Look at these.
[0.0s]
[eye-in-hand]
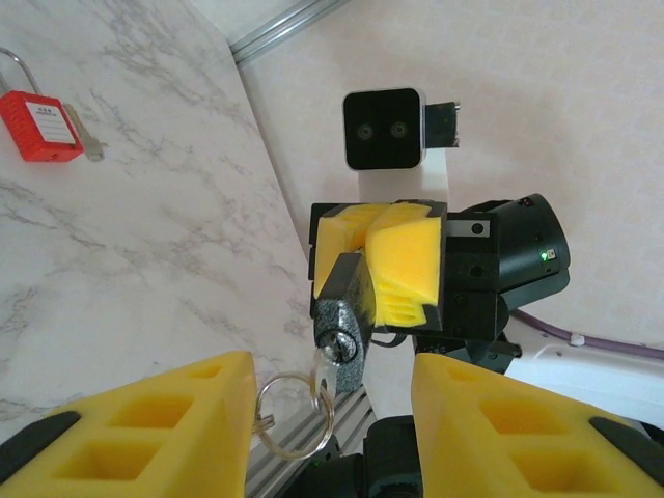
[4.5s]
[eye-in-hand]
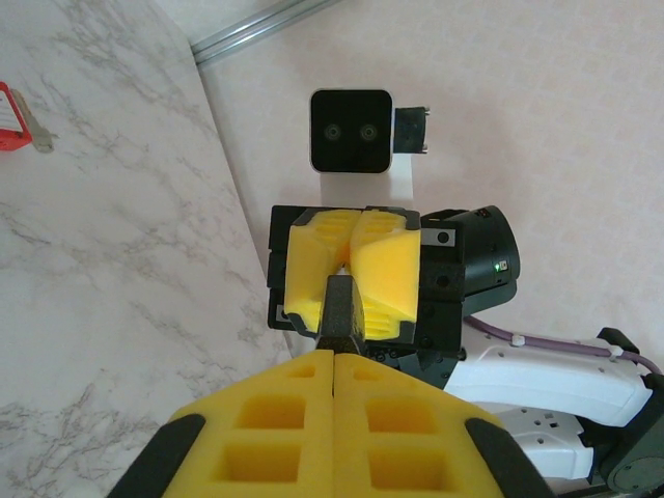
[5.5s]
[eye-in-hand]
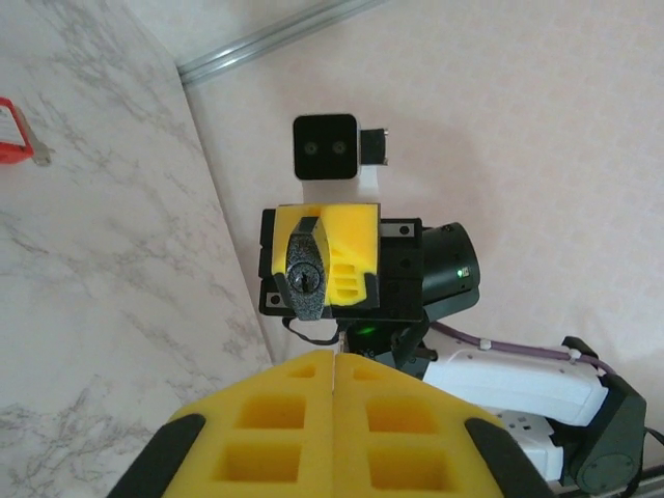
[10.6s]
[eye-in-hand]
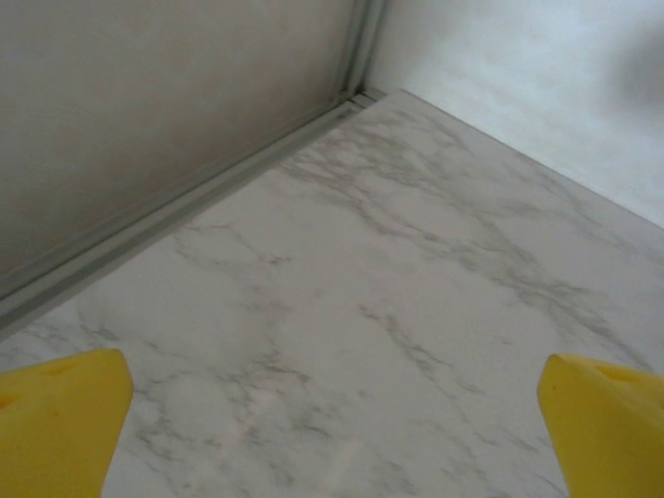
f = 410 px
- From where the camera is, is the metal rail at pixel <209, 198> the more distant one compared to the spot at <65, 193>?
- yes
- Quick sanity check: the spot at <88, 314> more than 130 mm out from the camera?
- yes
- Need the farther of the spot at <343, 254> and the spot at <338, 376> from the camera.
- the spot at <343, 254>
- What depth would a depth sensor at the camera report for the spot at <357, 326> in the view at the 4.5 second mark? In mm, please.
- ~108 mm
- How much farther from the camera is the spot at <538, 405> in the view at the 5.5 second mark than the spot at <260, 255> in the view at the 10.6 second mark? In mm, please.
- 69 mm
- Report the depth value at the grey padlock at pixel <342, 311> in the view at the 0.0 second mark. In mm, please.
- ~105 mm
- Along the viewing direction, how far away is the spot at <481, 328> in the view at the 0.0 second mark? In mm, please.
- ~199 mm
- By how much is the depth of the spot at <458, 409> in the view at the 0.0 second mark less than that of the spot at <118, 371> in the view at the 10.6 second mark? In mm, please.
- 24 mm
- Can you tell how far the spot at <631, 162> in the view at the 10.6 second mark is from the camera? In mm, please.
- ~435 mm
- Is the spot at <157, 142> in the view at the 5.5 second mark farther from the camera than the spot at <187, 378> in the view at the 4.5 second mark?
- yes
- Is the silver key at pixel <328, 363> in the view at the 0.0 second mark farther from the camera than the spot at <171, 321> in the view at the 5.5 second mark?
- no
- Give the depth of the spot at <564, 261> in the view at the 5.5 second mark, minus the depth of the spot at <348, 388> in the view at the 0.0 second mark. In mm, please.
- 621 mm
